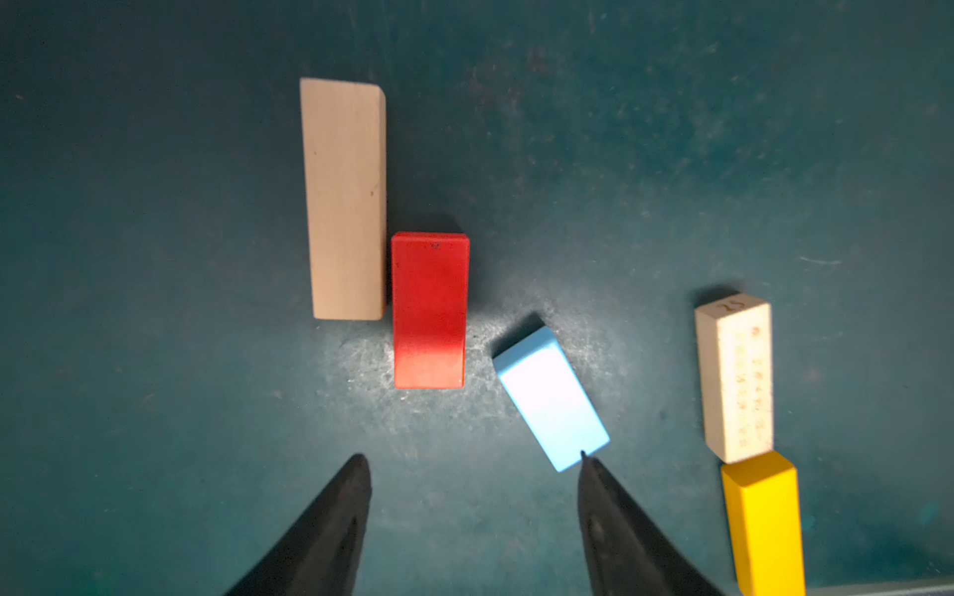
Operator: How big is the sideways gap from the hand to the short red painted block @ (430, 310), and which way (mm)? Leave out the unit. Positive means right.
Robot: -15
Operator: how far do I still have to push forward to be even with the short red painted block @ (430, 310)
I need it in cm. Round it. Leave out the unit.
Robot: 4
